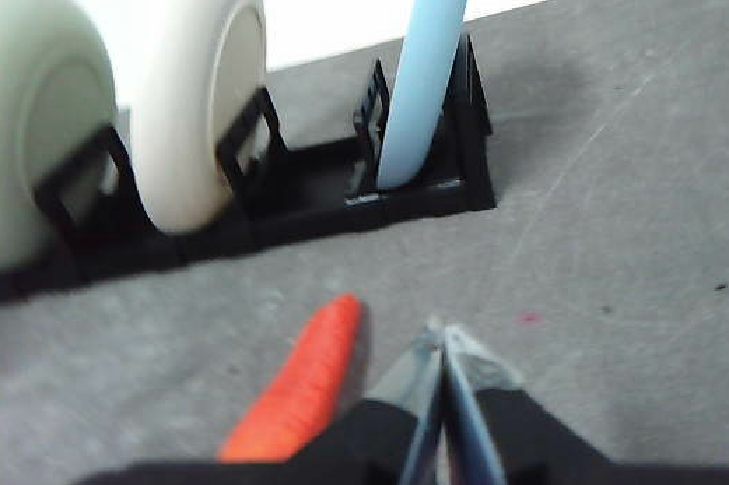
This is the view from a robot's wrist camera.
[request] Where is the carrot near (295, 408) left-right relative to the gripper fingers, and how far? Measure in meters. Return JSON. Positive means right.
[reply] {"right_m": -0.060}
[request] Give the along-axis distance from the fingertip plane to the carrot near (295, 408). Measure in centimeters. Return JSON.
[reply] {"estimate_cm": 9.5}
